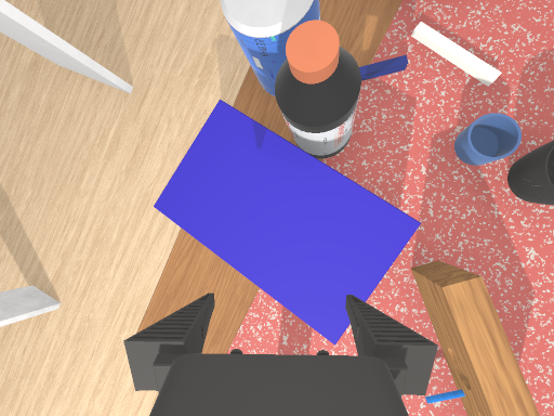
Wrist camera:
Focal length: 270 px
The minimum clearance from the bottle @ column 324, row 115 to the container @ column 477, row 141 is 3.8 inches.
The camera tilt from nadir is 12°.
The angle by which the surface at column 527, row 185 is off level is 85°.
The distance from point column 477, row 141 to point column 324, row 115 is 6.9 inches.
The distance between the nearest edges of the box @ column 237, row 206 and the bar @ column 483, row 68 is 6.1 inches.
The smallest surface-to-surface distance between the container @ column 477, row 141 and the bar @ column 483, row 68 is 1.5 inches.
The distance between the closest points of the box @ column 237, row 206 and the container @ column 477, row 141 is 3.3 inches.
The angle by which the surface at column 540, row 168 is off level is 90°.
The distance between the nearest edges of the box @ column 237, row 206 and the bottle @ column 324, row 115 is 0.4 inches.
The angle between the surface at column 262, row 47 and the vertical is 0°.
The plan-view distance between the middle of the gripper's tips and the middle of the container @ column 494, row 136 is 8.0 inches.
